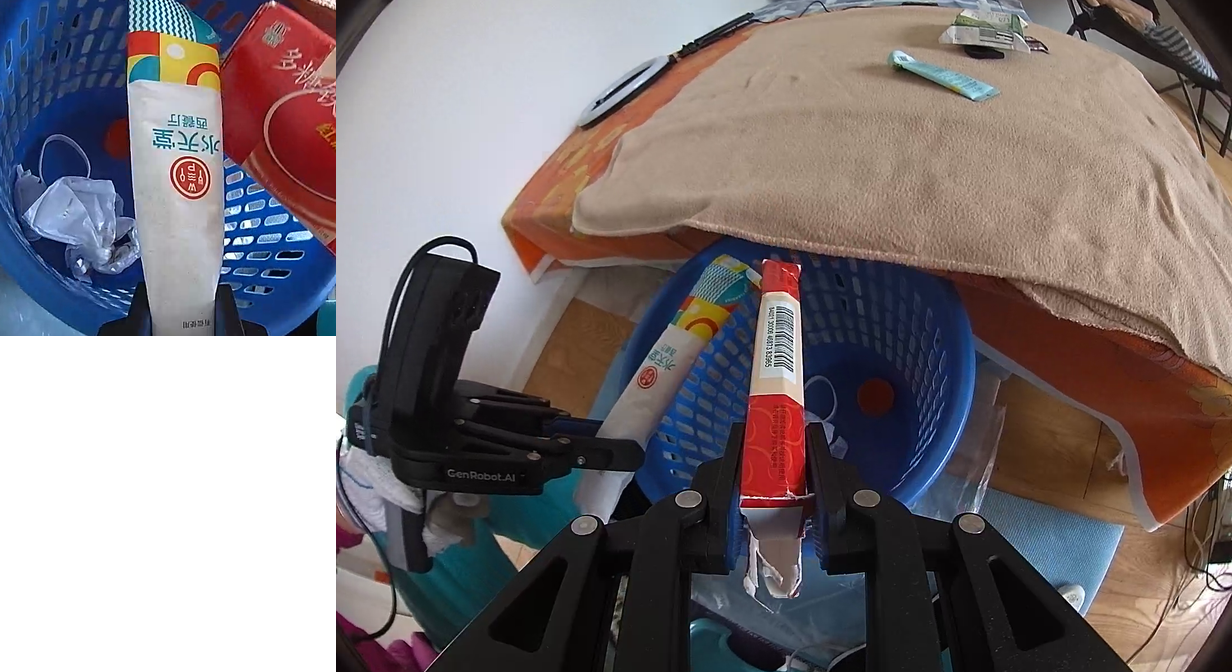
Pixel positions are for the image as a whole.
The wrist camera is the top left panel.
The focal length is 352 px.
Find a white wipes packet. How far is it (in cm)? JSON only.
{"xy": [177, 165], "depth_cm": 11.3}
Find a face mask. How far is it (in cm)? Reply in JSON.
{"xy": [78, 211], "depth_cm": 32.6}
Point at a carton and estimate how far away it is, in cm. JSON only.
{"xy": [328, 137], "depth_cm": 14.6}
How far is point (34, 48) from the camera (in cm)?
20.3
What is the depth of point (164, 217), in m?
0.11
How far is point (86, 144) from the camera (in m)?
0.38
